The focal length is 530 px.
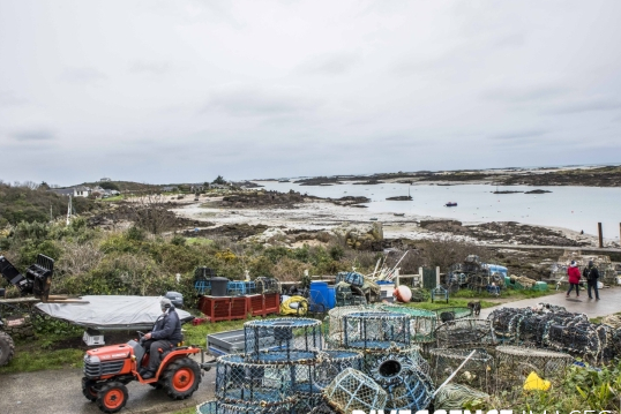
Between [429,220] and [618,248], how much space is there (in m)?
23.1

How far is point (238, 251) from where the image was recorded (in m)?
23.3

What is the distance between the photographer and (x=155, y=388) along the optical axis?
382 inches

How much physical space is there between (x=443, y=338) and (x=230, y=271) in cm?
913

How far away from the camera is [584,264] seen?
23.4 meters

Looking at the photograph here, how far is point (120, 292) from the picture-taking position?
1479 cm

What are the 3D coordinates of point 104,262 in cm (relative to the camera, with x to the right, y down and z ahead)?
(-595, 160, 1527)

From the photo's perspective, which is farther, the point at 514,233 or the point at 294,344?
the point at 514,233

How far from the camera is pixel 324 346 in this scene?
35.9ft

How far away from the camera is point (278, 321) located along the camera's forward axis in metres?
9.12

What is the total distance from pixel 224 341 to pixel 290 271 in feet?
29.8

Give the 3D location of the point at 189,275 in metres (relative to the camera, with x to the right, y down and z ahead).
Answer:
(-3.75, 2.12, 16.45)

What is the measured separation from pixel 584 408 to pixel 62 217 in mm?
44661

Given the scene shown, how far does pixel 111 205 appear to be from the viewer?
6517cm

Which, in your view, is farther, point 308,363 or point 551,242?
point 551,242

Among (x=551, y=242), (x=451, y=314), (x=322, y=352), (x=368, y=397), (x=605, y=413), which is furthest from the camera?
(x=551, y=242)

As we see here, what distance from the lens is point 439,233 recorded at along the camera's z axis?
45.3m

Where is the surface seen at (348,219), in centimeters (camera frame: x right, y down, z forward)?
(405, 139, 5746)

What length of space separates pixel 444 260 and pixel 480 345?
15151 mm

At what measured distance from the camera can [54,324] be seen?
12464 millimetres

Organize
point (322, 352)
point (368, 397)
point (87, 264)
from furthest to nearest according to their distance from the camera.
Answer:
1. point (87, 264)
2. point (322, 352)
3. point (368, 397)

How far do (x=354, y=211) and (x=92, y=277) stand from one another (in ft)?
189

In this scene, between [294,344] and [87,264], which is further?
[87,264]
